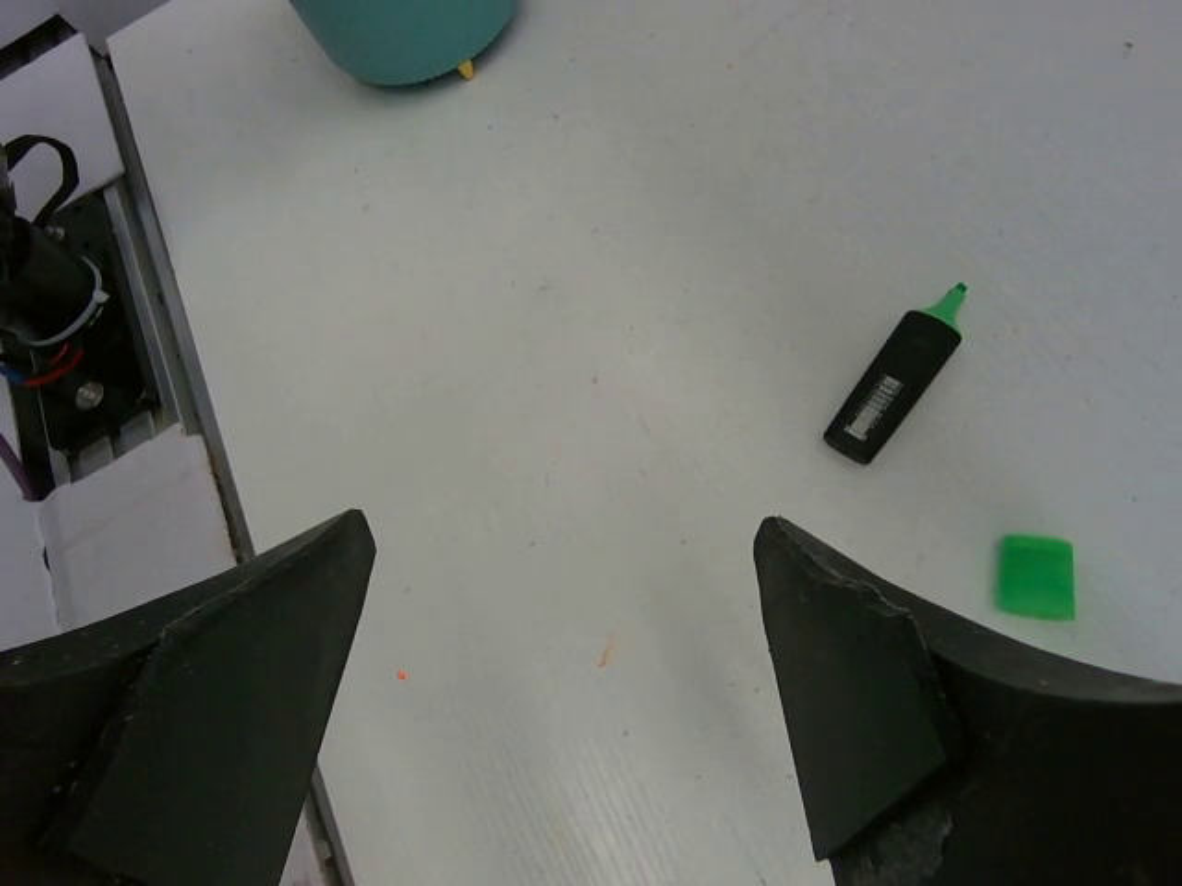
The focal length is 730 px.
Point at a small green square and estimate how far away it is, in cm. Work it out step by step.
Position in the image: (1037, 567)
Opposite edges: (1035, 536), (1035, 617)
Span in pixels = 617 - 536 = 81 px
Physical span ~ 3.2 cm
Depth = focal length * physical span / span in pixels = 730 * 3.2 / 81 = 28.8 cm
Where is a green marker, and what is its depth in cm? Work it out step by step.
Position in the image: (926, 336)
Opposite edges: (880, 352), (927, 387)
Span in pixels = sqrt((927 - 880)**2 + (387 - 352)**2) = 59 px
Physical span ~ 2.6 cm
Depth = focal length * physical span / span in pixels = 730 * 2.6 / 59 = 32.2 cm
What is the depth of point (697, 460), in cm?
34.5
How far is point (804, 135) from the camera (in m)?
0.400
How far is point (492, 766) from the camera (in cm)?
31.4
